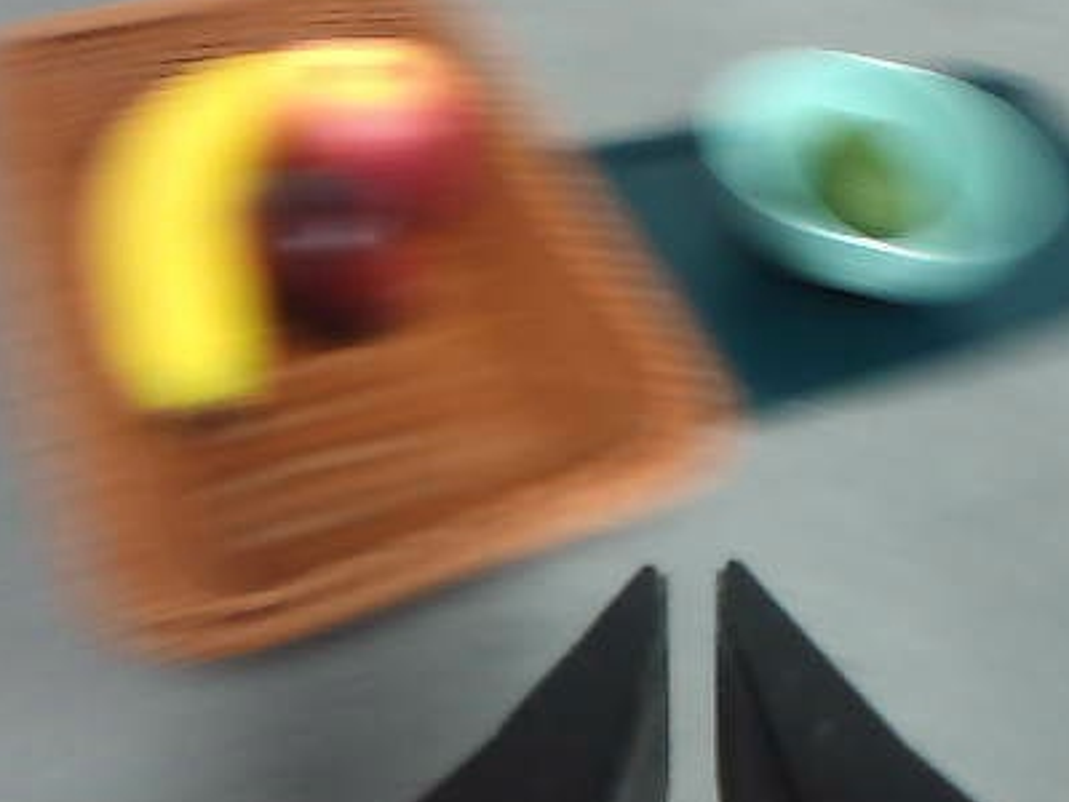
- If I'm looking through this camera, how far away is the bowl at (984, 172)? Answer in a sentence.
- The distance from the camera to the bowl at (984, 172) is 52.6 cm.
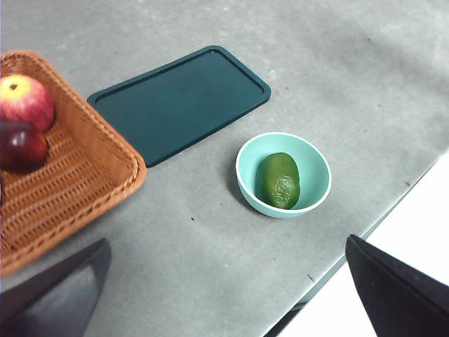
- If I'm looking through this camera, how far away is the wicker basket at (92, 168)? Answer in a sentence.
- The distance from the camera to the wicker basket at (92, 168) is 41.8 cm.
